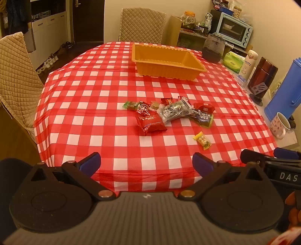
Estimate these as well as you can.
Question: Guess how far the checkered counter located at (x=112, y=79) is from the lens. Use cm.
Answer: 46.3cm.

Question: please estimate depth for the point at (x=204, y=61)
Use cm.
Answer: 71.4cm.

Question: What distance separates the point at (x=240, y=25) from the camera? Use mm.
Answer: 990mm.

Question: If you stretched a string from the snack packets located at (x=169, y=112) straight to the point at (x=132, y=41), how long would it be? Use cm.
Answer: 119.9cm.

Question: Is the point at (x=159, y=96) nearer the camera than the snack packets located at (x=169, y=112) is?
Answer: Nope.

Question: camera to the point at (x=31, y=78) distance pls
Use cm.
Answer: 73.2cm.

